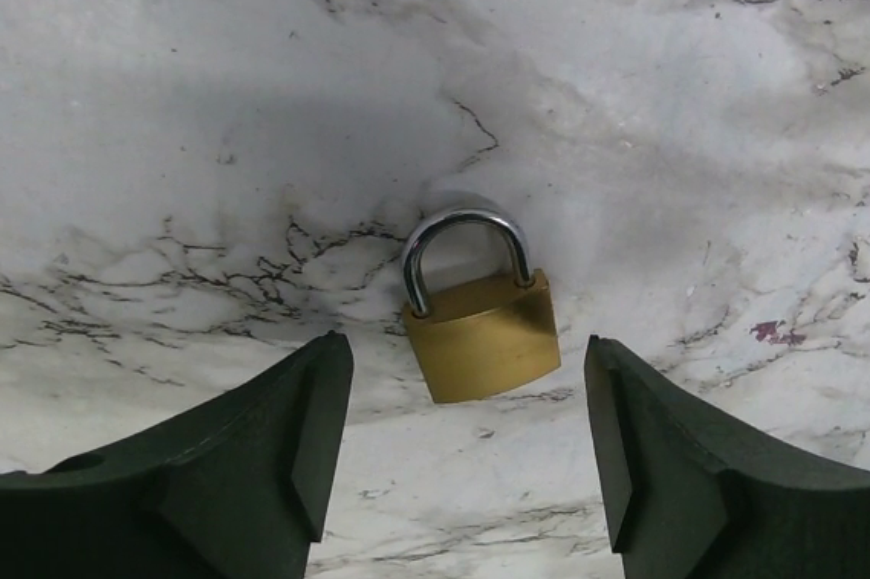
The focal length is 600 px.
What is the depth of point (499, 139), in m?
0.13
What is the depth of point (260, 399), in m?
0.10
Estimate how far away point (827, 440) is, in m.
0.26
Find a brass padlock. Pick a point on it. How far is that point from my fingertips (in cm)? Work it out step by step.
Where the fingertips would meet: at (467, 350), depth: about 14.9 cm
Brass padlock: at (483, 335), depth: about 14.8 cm
Forward = object depth - fingertip depth = 14.8 - 14.9 = -0.1 cm
Right of the fingertips: about 0.4 cm
Down from the fingertips: about -0.4 cm
Total distance = sqrt(forward^2 + right^2 + down^2) = sqrt((-0.1)^2 + 0.4^2 + (-0.4)^2) = 0.6 cm
